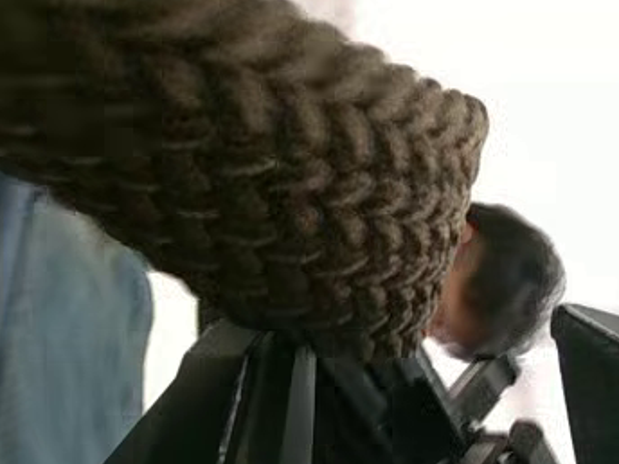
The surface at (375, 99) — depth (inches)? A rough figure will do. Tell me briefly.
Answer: The range from the camera to the surface at (375, 99) is 3 in.
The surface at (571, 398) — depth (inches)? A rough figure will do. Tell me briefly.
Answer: The range from the camera to the surface at (571, 398) is 3 in.
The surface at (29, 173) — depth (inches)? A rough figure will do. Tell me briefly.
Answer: The range from the camera to the surface at (29, 173) is 3 in.
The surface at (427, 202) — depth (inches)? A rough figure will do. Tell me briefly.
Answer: The range from the camera to the surface at (427, 202) is 3 in.
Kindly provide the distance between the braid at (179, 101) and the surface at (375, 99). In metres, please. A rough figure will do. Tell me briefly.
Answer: Between the braid at (179, 101) and the surface at (375, 99), the distance is 0.02 m.
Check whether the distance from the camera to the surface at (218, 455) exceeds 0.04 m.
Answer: yes
